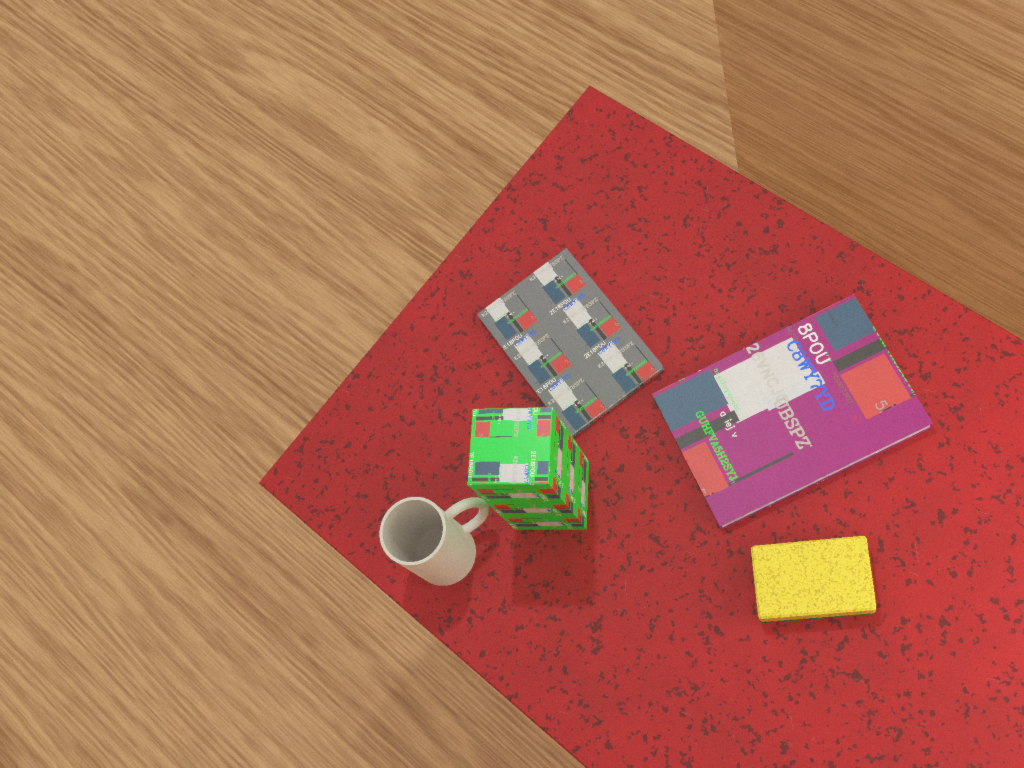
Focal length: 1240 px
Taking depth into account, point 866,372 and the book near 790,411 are 0.08 m apart.
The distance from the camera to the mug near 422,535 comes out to 1.29 m.
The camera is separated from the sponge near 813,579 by 1.15 m.
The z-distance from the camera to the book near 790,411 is 1.23 m.
